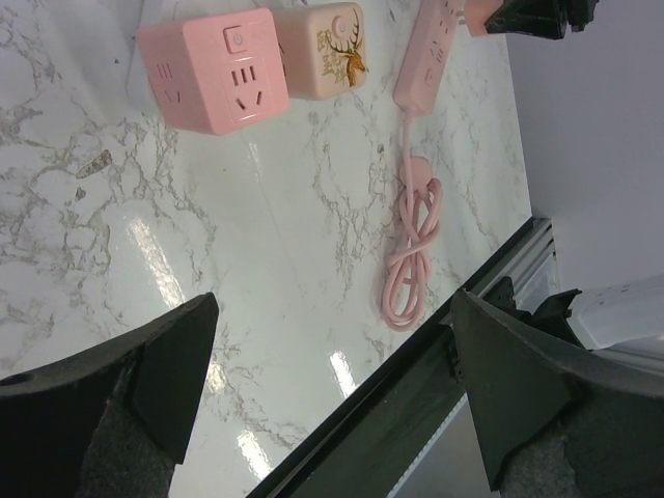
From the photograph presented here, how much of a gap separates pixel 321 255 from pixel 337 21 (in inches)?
8.13

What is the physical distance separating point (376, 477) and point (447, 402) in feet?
0.506

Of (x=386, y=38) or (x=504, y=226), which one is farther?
(x=504, y=226)

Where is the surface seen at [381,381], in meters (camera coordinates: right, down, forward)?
(0.051, 0.154, 0.478)

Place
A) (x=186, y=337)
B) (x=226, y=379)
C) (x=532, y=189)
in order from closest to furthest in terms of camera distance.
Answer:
(x=186, y=337)
(x=226, y=379)
(x=532, y=189)

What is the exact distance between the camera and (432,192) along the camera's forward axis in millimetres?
463

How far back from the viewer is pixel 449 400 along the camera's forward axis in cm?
56.6

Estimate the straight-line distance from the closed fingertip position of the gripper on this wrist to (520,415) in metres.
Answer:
0.074

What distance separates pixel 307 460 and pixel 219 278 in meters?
0.211

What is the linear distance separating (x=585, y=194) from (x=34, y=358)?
815 millimetres

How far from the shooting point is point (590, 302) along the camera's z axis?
1.586 ft

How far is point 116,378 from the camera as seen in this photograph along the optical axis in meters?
0.081

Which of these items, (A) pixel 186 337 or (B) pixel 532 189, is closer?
(A) pixel 186 337

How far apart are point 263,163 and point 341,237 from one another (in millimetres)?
114

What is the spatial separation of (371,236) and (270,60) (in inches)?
9.53

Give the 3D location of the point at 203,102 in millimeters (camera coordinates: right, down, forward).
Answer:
(-72, -80, 218)

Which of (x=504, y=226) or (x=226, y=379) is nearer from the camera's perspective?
(x=226, y=379)

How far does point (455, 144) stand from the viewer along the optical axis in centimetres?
55.2

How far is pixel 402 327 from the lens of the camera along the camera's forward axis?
0.448 m

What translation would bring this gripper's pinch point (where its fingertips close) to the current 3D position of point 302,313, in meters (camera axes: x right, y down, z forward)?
(-0.032, 0.042, 0.238)

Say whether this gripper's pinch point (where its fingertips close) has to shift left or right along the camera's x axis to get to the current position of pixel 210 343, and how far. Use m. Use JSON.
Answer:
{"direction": "left", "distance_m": 0.043}

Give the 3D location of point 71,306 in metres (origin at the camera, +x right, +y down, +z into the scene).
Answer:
(-0.172, 0.036, 0.259)

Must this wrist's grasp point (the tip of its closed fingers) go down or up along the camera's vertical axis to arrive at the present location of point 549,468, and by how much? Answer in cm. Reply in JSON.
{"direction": "down", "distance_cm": 2.5}

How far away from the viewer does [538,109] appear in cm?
71.4

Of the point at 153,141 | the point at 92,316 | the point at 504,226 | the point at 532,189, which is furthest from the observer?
the point at 532,189

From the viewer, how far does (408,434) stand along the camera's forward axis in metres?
0.505

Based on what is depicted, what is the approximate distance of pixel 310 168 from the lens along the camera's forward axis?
38.5 centimetres
